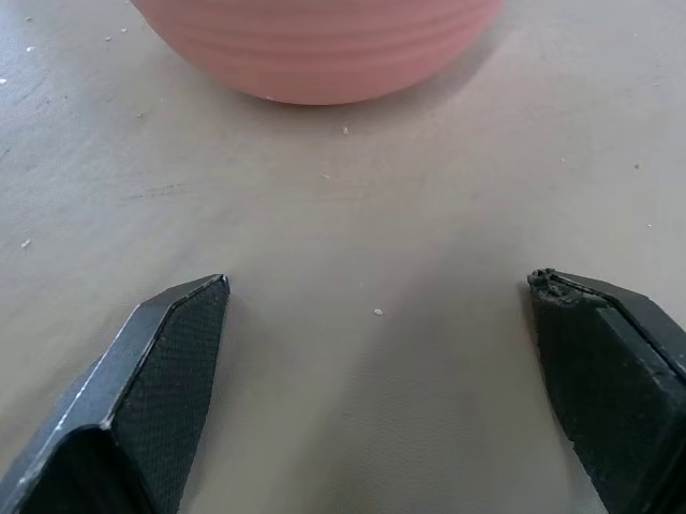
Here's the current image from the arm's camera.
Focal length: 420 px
Prompt: Would you say the bowl @ x=318, y=48 lies more than 16 cm from where the camera is? If something is missing from the image, reply 'none'.
Response: nope

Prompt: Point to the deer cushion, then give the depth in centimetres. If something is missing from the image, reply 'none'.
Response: none

